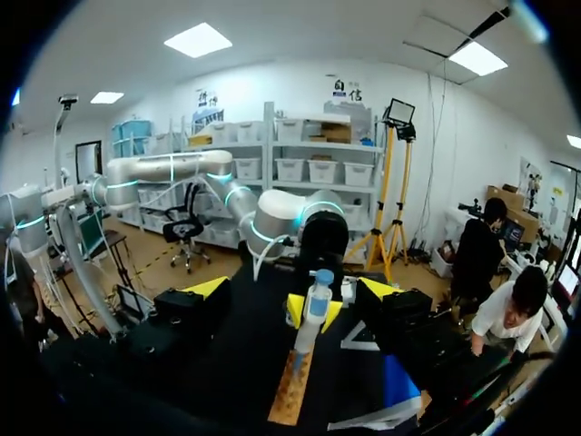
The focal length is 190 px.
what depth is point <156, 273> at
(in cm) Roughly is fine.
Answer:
175
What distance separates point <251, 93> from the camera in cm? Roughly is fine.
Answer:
218
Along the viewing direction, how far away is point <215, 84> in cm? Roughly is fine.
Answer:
222
